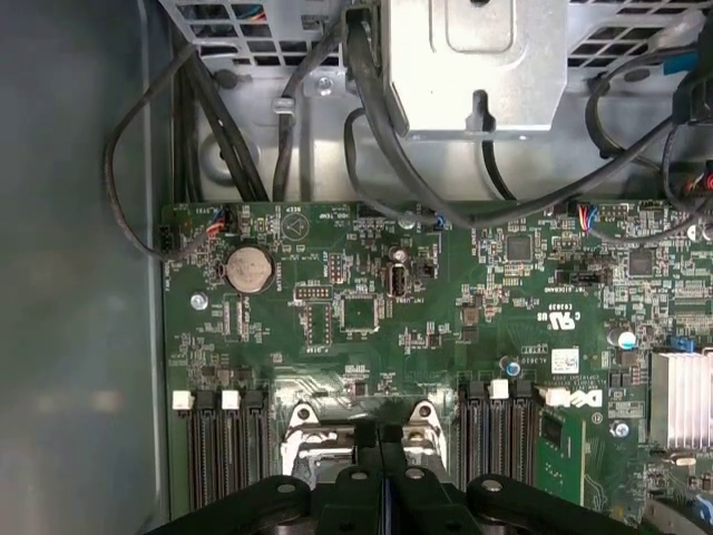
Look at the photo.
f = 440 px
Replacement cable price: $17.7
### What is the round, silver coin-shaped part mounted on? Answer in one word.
Motherboard

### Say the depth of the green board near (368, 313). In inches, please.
The depth is 8.0 inches.

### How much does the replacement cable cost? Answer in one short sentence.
The replacement cable costs $17.7.

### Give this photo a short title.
Gripper over a green motherboard

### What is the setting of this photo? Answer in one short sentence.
It is the inside of an open metal computer case.

